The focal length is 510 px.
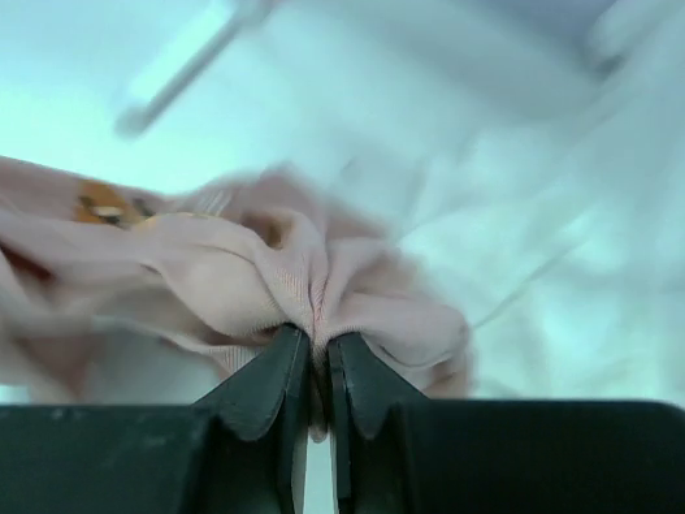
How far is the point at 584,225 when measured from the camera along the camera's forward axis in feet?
1.538

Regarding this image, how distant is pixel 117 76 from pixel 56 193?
372 millimetres

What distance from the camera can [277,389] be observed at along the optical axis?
9.0cm

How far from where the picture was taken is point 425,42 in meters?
0.551

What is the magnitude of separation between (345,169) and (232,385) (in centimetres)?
40.6

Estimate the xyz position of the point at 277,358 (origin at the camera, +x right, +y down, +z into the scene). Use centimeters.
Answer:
(-1.4, 2.1, 10.7)

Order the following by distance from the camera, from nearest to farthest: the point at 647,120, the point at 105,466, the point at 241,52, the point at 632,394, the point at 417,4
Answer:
the point at 105,466 → the point at 632,394 → the point at 647,120 → the point at 241,52 → the point at 417,4

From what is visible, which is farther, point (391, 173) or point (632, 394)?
point (391, 173)

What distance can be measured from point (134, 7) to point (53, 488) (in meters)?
0.616

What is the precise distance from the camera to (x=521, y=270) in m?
0.434

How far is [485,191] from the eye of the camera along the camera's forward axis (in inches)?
18.58

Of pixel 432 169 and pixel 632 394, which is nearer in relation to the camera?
pixel 632 394

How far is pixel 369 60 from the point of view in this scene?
0.535 m

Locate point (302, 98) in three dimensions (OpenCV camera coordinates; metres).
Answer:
(-0.041, -0.159, 0.510)

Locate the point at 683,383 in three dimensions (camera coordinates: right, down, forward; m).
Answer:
(0.247, 0.091, 0.381)

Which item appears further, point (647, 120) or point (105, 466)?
point (647, 120)

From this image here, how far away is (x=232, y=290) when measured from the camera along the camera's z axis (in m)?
0.144

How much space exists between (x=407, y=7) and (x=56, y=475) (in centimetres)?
61.7

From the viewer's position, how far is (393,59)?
538 millimetres

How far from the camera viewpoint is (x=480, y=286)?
16.95 inches

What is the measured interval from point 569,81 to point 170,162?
419 mm

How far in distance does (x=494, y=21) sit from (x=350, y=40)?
0.549ft

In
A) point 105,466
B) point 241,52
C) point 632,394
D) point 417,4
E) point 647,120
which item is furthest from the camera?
point 417,4
